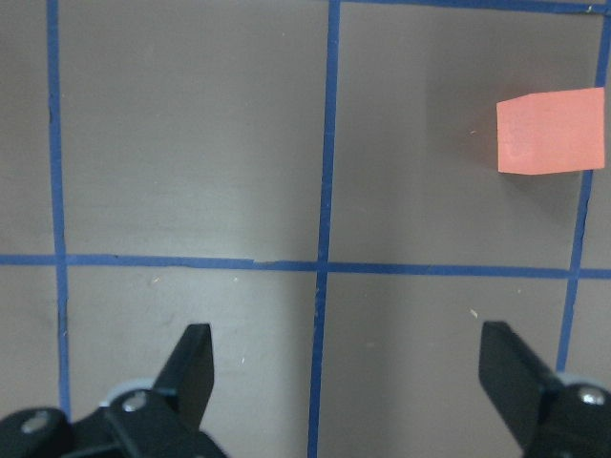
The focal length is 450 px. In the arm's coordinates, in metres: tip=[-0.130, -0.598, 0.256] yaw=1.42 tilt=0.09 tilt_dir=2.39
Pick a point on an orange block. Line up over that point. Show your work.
Orange block: at (550, 131)
Where the gripper would land: (318, 233)
Error right in the picture ~ 0.178 m
Error up in the picture ~ 0.086 m
Picture right, in the arm's axes = (cos(yaw), sin(yaw)) = (cos(1.42), sin(1.42)) = (0.150, 0.989)
Picture up, in the arm's axes = (-sin(yaw), cos(yaw)) = (-0.989, 0.150)
Move = error right * picture right + error up * picture up = 0.178 * (0.150, 0.989) + 0.086 * (-0.989, 0.150) = (-0.058, 0.189) m
New position = tip + move = (-0.130, -0.598) + (-0.058, 0.189) = (-0.188, -0.409) m
Distance to move = sqrt((-0.058)**2 + 0.189**2) = 0.198 m
Lined up already (within 0.02 m)? 0.198 >= 0.02, so no
